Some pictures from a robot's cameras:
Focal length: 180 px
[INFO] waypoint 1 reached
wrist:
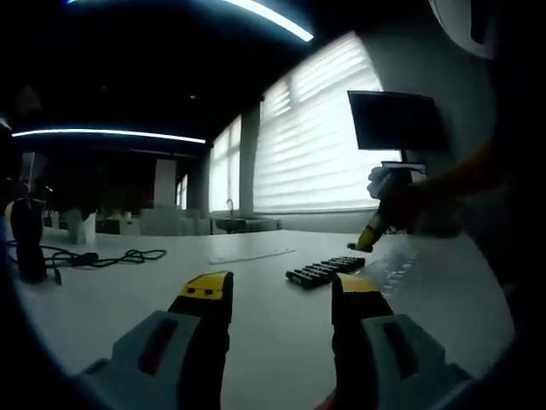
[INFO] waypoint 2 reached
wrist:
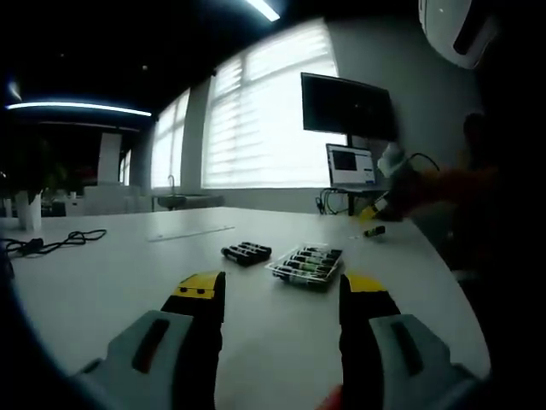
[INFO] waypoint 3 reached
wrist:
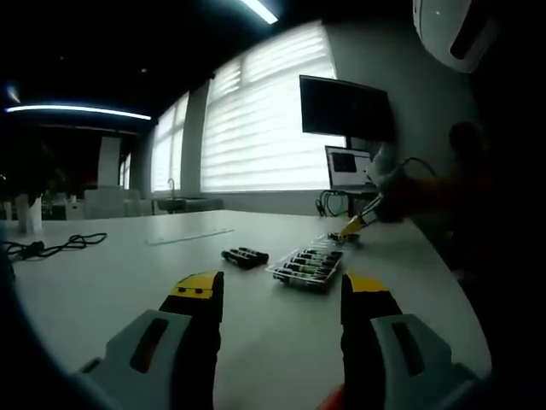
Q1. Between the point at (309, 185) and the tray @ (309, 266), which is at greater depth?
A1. point at (309, 185)

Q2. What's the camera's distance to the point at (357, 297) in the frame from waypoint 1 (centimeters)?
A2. 8.0

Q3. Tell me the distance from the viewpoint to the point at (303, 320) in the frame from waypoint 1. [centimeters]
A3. 20.3

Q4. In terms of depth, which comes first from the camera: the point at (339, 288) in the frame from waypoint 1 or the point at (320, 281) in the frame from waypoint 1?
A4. point at (339, 288) in the frame from waypoint 1

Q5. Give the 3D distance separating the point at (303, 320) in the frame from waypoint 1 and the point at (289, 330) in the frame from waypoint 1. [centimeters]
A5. 3.1

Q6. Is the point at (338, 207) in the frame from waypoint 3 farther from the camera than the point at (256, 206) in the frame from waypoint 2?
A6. no

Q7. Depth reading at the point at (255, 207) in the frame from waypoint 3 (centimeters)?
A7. 170.9

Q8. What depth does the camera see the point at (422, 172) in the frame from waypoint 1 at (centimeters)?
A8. 74.8

